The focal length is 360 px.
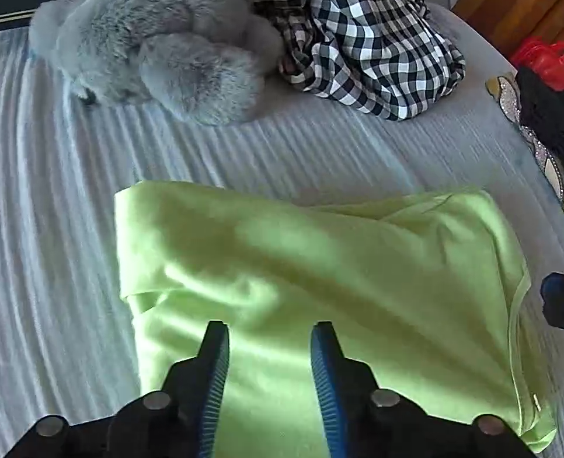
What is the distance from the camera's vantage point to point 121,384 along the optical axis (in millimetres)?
146

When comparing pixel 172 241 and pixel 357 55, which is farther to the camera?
pixel 357 55

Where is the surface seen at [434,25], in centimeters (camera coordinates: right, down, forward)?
(23.7, -31.4, 45.6)

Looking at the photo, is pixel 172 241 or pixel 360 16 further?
pixel 360 16

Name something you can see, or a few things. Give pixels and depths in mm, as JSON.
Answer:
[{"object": "lime-green garment", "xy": [318, 311], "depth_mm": 158}, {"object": "white ribbed bedspread", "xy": [9, 206], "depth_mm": 160}, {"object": "black-and-white checked garment", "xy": [359, 25], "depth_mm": 255}, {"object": "grey plush toy", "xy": [166, 43], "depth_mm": 177}]

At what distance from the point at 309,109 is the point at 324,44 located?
5.5cm

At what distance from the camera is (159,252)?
14.3 cm

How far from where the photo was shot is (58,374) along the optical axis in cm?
13.6

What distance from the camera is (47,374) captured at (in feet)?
0.441

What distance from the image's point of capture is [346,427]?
0.070 m

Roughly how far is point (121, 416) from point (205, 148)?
17.8 centimetres

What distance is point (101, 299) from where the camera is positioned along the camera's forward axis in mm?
160

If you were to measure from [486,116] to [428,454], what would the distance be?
0.422m

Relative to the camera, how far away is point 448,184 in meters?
0.280

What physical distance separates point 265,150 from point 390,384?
0.159m

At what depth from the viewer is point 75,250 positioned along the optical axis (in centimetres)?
16.5

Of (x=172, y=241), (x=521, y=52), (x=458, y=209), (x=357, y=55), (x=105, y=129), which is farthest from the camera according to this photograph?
(x=521, y=52)

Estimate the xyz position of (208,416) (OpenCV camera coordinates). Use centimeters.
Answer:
(-1.7, 4.4, 7.6)
